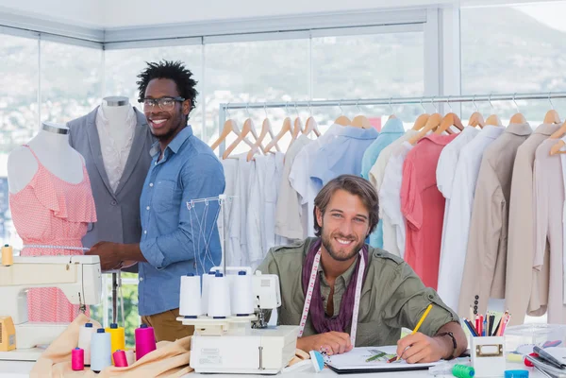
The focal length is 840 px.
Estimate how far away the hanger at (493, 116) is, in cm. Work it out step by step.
Edge pixels: (494, 95), (491, 125)
Actual span ≈ 14.7 cm
Span in pixels = sqrt((494 - 491)^2 + (125 - 95)^2) = 30 px
Distance = focal length * actual span / span in pixels = 840 * 14.7 / 30 = 411.6 cm
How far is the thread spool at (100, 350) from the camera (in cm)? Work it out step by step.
Edge pixels: (100, 328), (100, 371)
Actual span ≈ 12.2 cm
Span in pixels = 371 - 328 = 43 px
Distance = focal length * actual span / span in pixels = 840 * 12.2 / 43 = 238.3 cm
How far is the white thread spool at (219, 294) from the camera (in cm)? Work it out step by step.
Edge pixels: (218, 271), (218, 318)
Actual span ≈ 12.8 cm
Span in pixels = 318 - 271 = 47 px
Distance = focal length * actual span / span in pixels = 840 * 12.8 / 47 = 228.8 cm
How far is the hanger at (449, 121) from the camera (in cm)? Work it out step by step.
Edge pixels: (436, 127), (463, 127)
Actual span ≈ 13.6 cm
Span in pixels = 463 - 436 = 27 px
Distance = focal length * actual span / span in pixels = 840 * 13.6 / 27 = 423.1 cm
